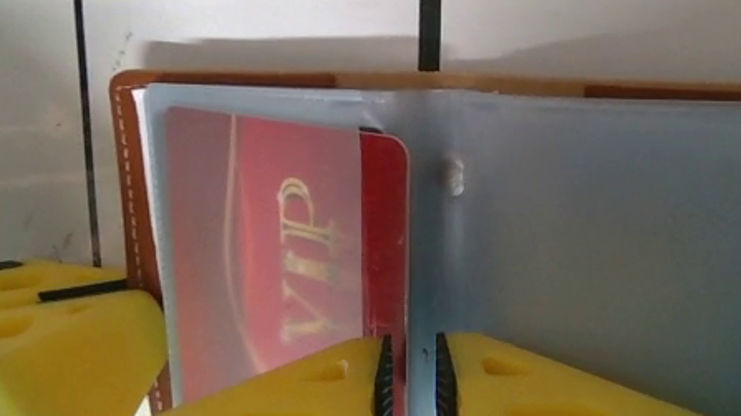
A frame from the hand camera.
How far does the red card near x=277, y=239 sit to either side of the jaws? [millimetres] Left by 23 millimetres
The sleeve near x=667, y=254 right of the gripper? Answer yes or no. Yes
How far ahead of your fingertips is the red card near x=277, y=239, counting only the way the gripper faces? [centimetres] About 2.1 centimetres
